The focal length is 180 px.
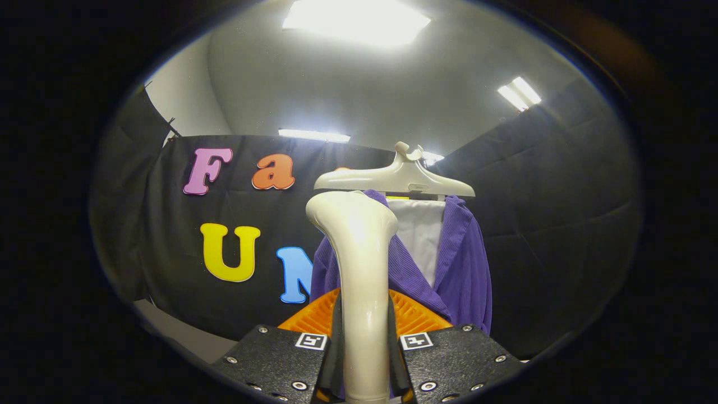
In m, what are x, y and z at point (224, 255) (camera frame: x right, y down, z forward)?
(-0.610, 0.234, 0.615)

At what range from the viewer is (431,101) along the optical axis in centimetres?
188.3

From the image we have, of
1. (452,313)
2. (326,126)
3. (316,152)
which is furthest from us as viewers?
(326,126)

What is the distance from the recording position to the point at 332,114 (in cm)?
217.5

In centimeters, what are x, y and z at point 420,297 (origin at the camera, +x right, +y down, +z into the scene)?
(8.7, 15.3, 23.9)

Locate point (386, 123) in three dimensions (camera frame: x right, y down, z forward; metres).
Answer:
(0.338, -1.463, 2.442)

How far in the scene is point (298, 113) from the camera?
2.02m

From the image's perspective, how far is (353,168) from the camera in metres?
1.02

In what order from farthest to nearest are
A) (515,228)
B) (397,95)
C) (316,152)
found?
(397,95)
(316,152)
(515,228)

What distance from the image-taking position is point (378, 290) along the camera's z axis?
11.0 cm

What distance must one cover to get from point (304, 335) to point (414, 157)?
0.41m

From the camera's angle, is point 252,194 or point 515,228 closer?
point 515,228

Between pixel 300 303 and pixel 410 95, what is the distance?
2508mm

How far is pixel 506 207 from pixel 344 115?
2.35m

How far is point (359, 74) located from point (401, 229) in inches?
79.02

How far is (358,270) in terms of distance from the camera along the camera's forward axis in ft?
0.38

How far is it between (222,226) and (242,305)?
0.41m

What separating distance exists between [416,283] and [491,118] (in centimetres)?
314.8

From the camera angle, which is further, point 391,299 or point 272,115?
point 272,115

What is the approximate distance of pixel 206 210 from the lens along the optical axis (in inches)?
24.63

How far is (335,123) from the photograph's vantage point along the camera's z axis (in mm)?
2401

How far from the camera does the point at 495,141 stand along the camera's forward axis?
2.329 feet

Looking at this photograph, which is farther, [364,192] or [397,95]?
[397,95]
